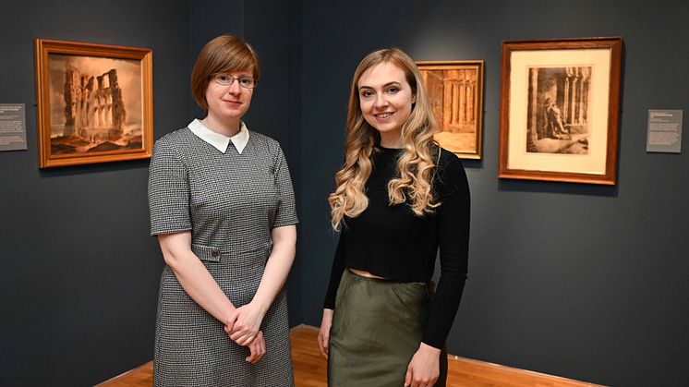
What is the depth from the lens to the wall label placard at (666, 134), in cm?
366.2
